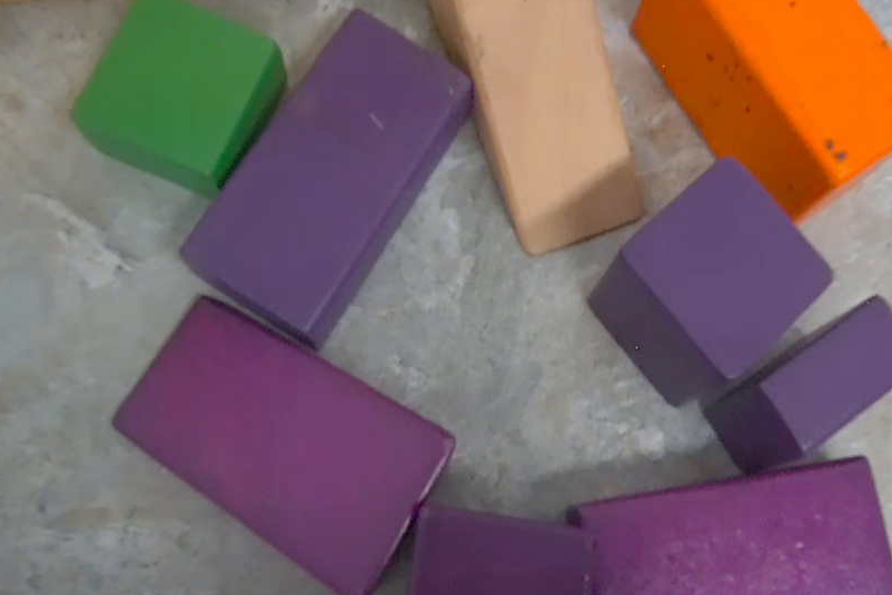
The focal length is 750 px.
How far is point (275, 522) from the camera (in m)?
0.130
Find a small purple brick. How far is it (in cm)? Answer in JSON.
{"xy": [260, 422], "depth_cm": 13.4}
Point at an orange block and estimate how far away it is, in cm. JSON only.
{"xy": [780, 66], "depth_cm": 14.7}
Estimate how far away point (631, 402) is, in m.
0.158
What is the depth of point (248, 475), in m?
0.132
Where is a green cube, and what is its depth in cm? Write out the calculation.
Position in the image: (179, 98)
Edges: (139, 168), (224, 18)
Size in pixels = √((224 - 139)² + (168 - 18)²) = 172 px
Real size ≈ 3.2 cm
Distance = focal length · real size / size in pixels = 750 · 3.2 / 172 = 14.0 cm
